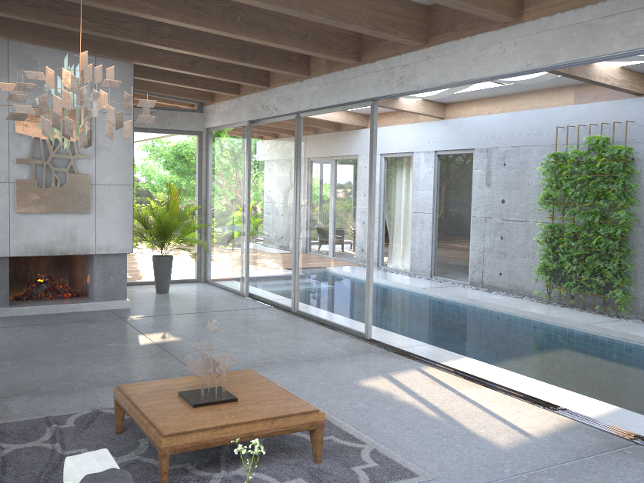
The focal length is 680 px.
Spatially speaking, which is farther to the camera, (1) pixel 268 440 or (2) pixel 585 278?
(2) pixel 585 278

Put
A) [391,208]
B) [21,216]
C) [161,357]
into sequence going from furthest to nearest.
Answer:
1. [391,208]
2. [21,216]
3. [161,357]

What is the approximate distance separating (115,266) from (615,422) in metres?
6.73

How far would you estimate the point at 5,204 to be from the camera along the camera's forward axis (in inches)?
339

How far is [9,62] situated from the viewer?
8502 mm

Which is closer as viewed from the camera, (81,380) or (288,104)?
(81,380)

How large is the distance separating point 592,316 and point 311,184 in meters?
4.38

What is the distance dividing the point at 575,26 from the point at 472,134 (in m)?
7.19

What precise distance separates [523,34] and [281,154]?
4.76 meters

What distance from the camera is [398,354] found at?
7.19 metres

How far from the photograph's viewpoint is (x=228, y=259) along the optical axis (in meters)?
11.3

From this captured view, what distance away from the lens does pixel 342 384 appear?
6050mm

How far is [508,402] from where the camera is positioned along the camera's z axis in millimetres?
5654

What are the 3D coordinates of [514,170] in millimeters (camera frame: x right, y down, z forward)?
(3214, -1190, 11410)

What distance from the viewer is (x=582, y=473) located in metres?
4.27

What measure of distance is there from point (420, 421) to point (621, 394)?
219 centimetres

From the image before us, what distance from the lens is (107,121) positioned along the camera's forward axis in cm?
382

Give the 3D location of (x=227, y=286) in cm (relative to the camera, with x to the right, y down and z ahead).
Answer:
(-158, 75, 1136)

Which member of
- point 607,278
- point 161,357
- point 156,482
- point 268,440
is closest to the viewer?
point 156,482

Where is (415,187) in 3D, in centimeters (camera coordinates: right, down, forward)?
(189, -109, 1372)

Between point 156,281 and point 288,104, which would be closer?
point 288,104

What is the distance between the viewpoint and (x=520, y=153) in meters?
11.3

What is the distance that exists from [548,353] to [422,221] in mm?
6128
